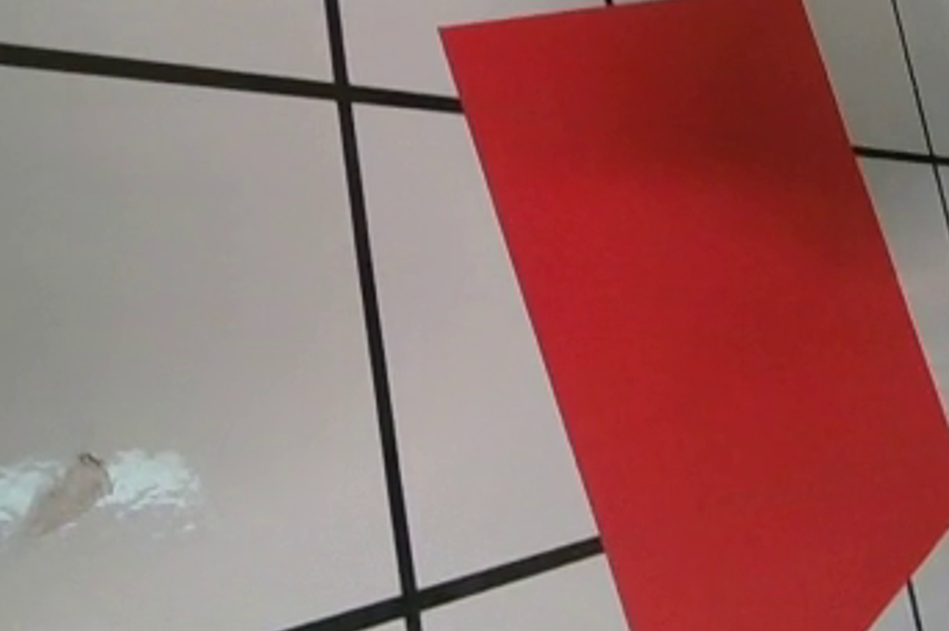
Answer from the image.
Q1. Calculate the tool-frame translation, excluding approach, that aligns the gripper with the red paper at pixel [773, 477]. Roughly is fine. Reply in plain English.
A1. To line the gripper up with the red paper at pixel [773, 477] in its own frame, it should move 9 centimetres to the right and 14 centimetres down.

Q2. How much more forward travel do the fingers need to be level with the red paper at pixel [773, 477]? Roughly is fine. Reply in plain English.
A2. In the pointing direction, the distance still to close between the jaws and the red paper at pixel [773, 477] is 16 centimetres.

